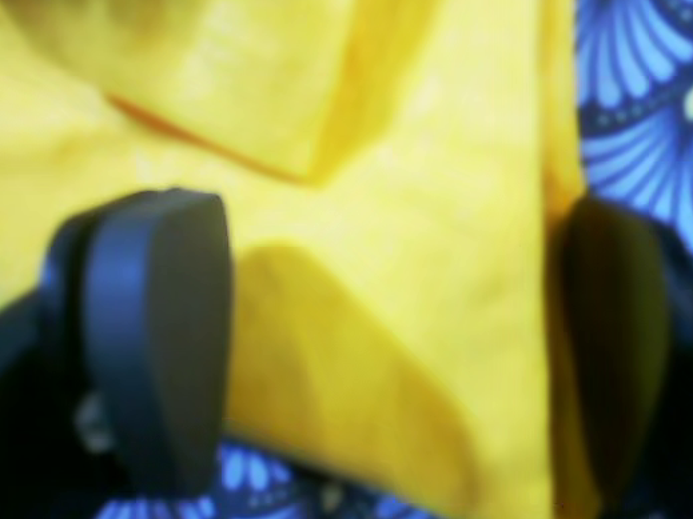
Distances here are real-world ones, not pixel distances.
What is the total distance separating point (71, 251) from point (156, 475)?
0.03 metres

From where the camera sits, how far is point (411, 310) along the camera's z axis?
0.12 m

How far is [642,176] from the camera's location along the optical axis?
11.7 centimetres

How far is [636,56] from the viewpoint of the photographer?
120mm

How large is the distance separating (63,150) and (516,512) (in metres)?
0.11

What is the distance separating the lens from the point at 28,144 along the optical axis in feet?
0.48

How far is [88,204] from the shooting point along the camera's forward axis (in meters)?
0.14

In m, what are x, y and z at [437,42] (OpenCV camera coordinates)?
(0.016, -0.037, 0.127)

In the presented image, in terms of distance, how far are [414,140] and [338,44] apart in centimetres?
2.1

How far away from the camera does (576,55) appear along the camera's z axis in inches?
4.81

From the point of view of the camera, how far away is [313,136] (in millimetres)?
130

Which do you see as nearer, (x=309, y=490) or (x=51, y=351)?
(x=51, y=351)

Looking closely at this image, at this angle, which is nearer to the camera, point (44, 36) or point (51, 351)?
point (51, 351)

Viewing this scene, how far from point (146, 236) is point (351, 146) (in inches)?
2.20

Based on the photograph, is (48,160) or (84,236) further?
(48,160)

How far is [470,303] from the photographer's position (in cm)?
11.7

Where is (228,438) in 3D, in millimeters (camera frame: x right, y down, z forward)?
(-21, 32, 131)

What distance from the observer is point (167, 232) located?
8.5 cm

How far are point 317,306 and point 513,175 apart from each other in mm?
39

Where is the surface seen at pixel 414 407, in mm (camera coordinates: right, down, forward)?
(11, 24, 118)
